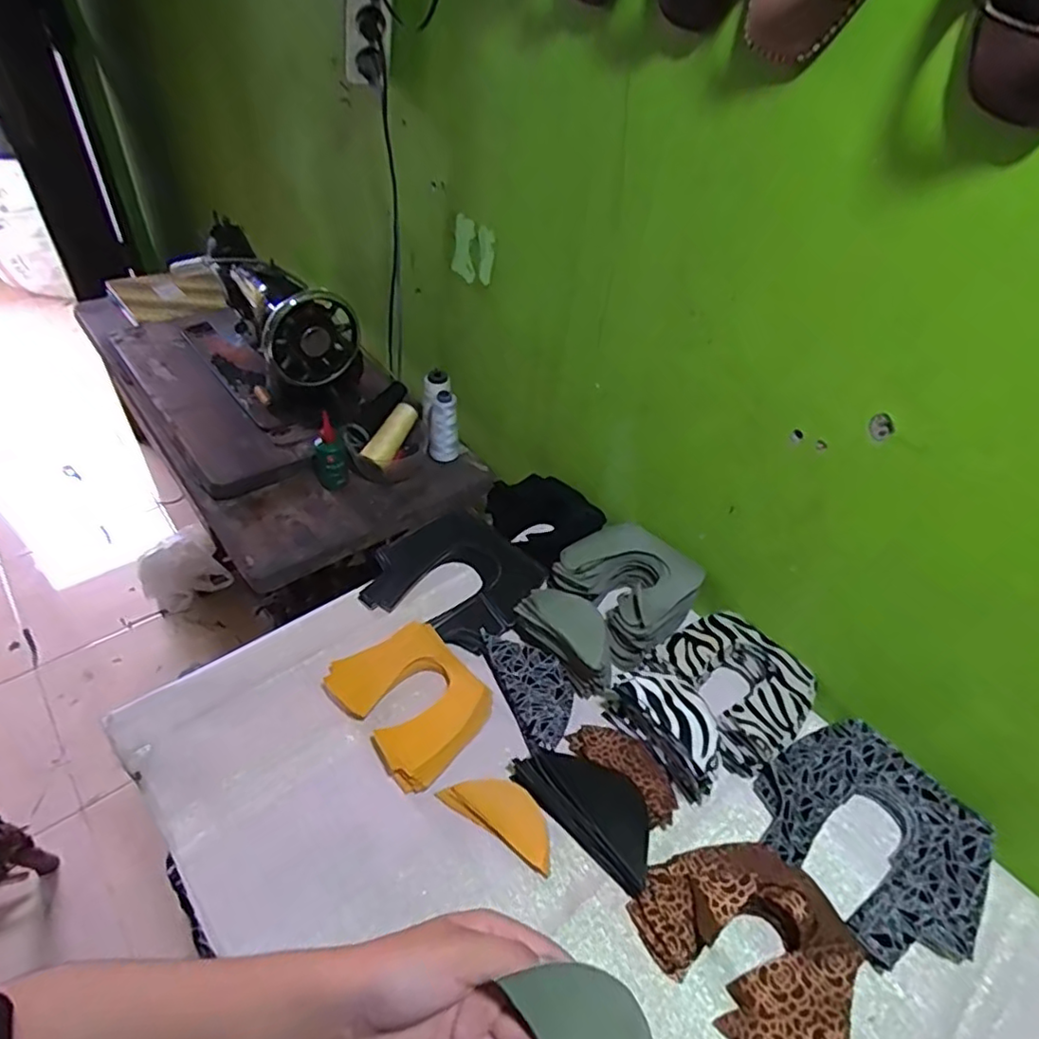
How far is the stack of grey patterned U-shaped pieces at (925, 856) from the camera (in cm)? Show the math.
Opposite edges: (789, 748), (973, 956)
True size ≈ 26.4 cm
Apparent size = √((973 − 789)² + (956 − 748)²) = 278 px
Focal length ≈ 620 px
Depth = focal length × true size ÷ apparent size = 620 × 26.4 ÷ 278 = 58.9 cm
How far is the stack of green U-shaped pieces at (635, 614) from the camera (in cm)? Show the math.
Opposite edges: (576, 542), (665, 639)
True size ≈ 16.4 cm
Apparent size = √((665 − 576)² + (639 − 542)²) = 132 px
Depth = focal length × true size ÷ apparent size = 620 × 16.4 ÷ 132 = 77.0 cm
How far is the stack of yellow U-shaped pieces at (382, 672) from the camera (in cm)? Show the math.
Opposite edges: (334, 661), (432, 783)
True size ≈ 16.6 cm
Apparent size = √((432 − 334)² + (783 − 661)²) = 156 px
Depth = focal length × true size ÷ apparent size = 620 × 16.6 ÷ 156 = 66.0 cm
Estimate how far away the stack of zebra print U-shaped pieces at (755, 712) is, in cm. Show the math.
Opposite edges: (686, 624), (787, 748)
True size ≈ 17.7 cm
Apparent size = √((787 − 686)² + (748 − 624)²) = 160 px
Depth = focal length × true size ÷ apparent size = 620 × 17.7 ÷ 160 = 68.6 cm
